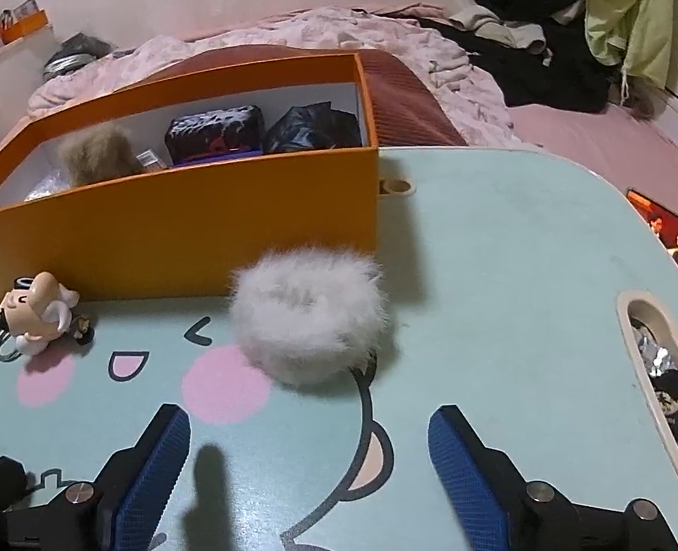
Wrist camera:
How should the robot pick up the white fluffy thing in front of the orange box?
Close the fingers gently around its sides, since it looks soft and would squash easily.
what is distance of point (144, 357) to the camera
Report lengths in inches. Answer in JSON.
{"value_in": 5.8}
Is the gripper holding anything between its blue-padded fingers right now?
No, there is nothing between the fingers.
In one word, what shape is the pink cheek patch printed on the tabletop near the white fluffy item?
Oval
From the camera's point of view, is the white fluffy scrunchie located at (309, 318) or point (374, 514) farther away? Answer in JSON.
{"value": "white fluffy scrunchie located at (309, 318)"}
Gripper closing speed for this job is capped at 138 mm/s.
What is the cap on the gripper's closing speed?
138 mm/s
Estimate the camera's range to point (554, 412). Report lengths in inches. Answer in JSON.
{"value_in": 4.7}
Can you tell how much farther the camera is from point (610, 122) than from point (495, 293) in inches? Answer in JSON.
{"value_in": 20.1}
